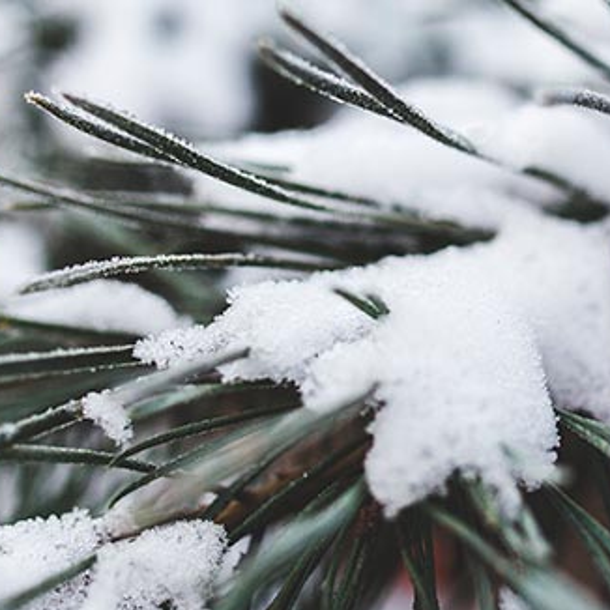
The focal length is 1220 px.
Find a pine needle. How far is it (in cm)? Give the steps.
Location: (161, 264)
Opposite edges: (19, 290), (330, 264)
Span in the image = sqrt((330 - 19)^2 + (290 - 264)^2) = 312 px
True span ≈ 3.8 cm
Distance = focal length * true span / span in the image = 1220 * 3.8 / 312 = 14.9 cm
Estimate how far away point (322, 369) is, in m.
0.145
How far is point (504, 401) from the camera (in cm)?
14.7
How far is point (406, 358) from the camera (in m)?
0.145
